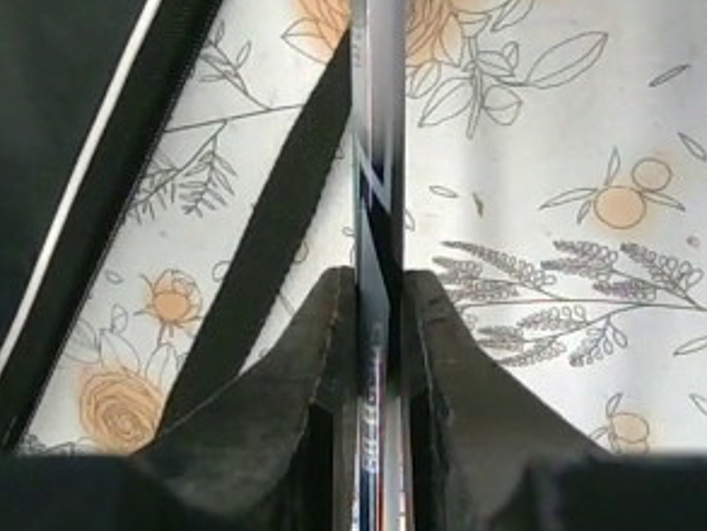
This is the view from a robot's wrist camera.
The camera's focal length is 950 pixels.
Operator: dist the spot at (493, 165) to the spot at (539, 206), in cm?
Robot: 1.5 cm.
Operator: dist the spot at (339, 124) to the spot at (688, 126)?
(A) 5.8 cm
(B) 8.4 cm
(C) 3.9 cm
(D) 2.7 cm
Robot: (B) 8.4 cm
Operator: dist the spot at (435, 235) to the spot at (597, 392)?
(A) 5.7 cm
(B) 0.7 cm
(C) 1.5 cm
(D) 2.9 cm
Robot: (A) 5.7 cm
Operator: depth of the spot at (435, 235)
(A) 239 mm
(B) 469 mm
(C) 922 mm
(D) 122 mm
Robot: (A) 239 mm
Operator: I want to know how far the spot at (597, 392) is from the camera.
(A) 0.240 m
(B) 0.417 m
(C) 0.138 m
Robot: (A) 0.240 m
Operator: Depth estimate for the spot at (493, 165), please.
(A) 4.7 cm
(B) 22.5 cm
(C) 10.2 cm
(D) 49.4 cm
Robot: (B) 22.5 cm
